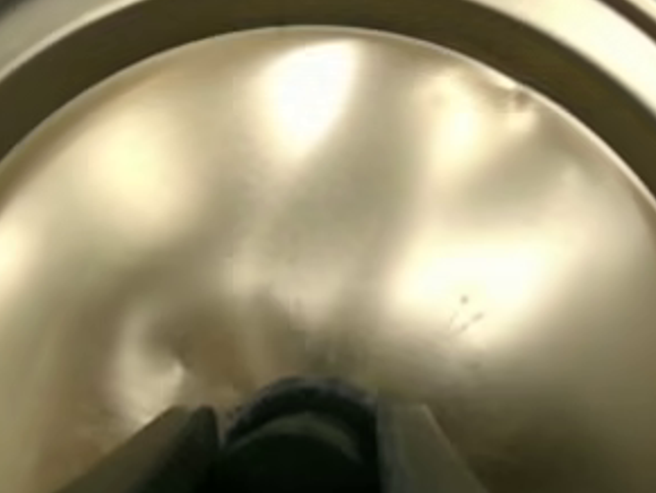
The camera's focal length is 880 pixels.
What is the true 3D distance from the spot at pixel 383,182 to the spot at pixel 530,462 in millimetres? -> 54
Find the depth of the spot at pixel 383,182. Give it in millimetres. -> 155
Find the distance between the spot at pixel 236,200 and the camera. Give it in millimetres. -> 157
Based on this photo, what's the distance between the spot at pixel 297,310 and the spot at pixel 75,265 in millimetres? -> 41
